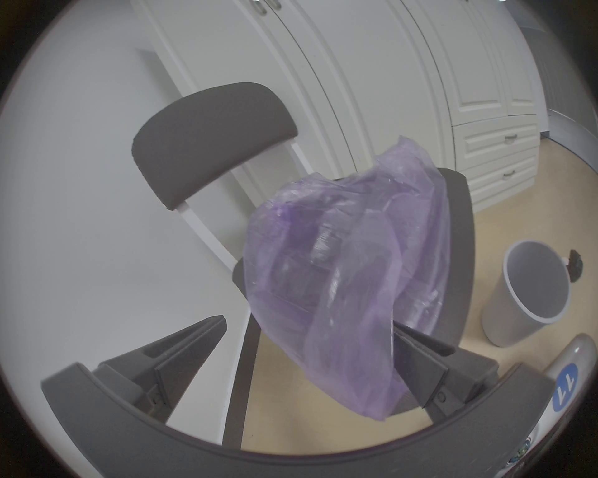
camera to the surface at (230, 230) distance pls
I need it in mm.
~756 mm
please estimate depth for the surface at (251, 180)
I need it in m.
~0.551 m
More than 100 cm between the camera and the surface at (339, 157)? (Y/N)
N
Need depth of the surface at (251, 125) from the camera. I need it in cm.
~31.7 cm
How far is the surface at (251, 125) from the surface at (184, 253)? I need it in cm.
~46.4 cm
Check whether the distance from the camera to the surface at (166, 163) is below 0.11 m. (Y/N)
N
